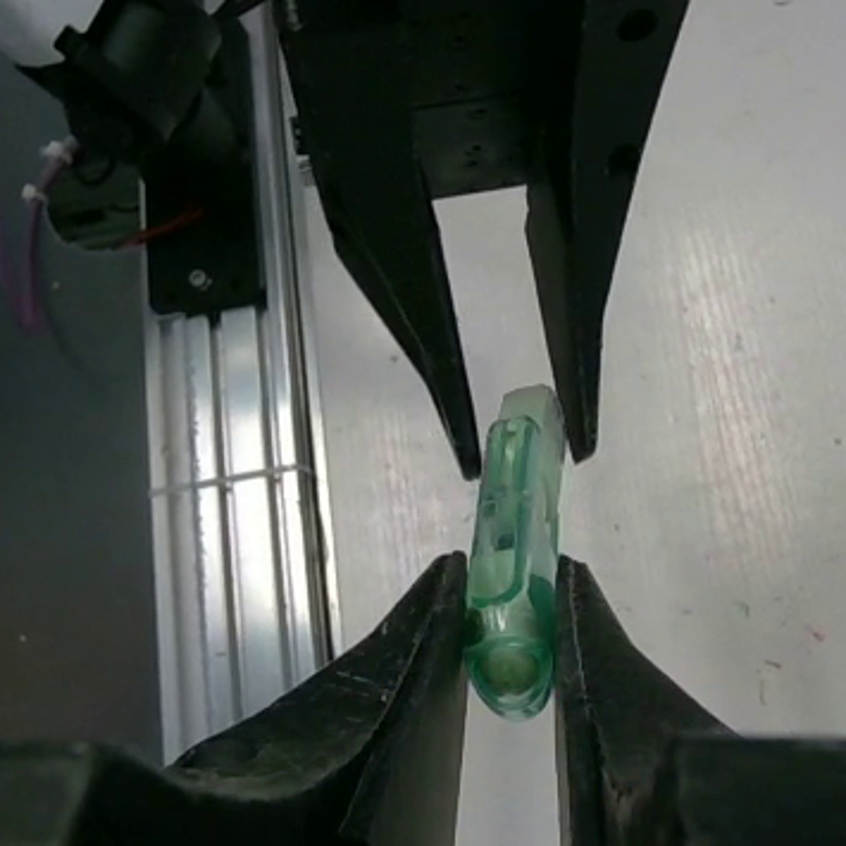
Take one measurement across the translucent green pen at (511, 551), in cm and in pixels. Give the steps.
Physical size ≈ 1.4 cm
Endpoints: (472, 550), (555, 554)
Size in the image = √((555 - 472)² + (554 - 550)²) = 83 px
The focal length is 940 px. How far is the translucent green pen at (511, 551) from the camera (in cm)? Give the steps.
Depth = focal length · physical size / size in the image = 940 · 1.4 / 83 = 15.9 cm
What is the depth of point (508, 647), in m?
0.134
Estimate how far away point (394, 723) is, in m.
0.084
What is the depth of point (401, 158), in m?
0.190
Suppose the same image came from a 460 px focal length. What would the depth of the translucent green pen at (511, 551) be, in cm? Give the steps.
Depth = focal length · physical size / size in the image = 460 · 1.4 / 83 = 7.8 cm
